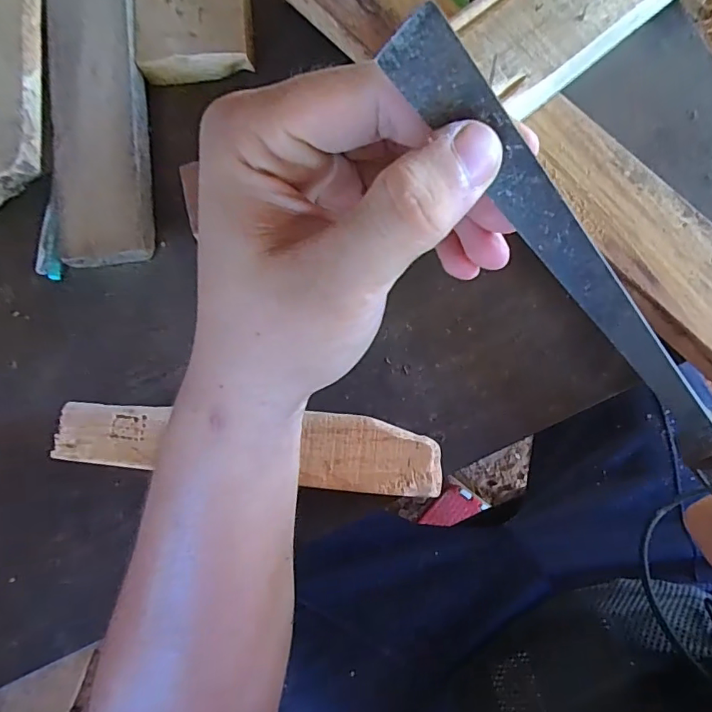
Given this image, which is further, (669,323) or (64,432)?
(64,432)

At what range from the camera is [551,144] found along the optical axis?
0.937 feet

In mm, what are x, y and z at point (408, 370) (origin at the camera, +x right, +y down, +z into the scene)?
(36, 11, 298)

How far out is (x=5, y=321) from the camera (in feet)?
1.130

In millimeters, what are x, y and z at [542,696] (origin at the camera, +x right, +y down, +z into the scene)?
(124, 223, 284)

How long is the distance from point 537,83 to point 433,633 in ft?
1.298

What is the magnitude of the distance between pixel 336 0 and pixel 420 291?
0.179 m

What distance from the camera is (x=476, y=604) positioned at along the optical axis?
15.16 inches

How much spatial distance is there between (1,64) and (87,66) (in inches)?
1.77

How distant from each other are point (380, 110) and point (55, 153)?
0.275 metres

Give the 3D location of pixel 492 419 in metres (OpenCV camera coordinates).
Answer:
(0.084, 0.039, 0.282)

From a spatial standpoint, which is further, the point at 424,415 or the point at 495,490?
the point at 495,490

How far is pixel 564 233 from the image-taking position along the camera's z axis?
0.470ft

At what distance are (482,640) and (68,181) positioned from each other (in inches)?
16.63

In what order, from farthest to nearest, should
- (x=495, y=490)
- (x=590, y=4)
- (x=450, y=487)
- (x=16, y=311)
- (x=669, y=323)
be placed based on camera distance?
(x=495, y=490), (x=450, y=487), (x=16, y=311), (x=590, y=4), (x=669, y=323)

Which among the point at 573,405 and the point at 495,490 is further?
the point at 495,490

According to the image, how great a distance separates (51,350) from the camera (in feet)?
1.117

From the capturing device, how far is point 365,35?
1.052 feet

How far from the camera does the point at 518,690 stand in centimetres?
29.7

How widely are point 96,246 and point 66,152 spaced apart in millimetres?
61

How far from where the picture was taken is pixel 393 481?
26.3cm

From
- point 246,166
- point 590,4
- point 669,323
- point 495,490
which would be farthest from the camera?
point 495,490

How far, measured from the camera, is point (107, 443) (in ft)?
0.977
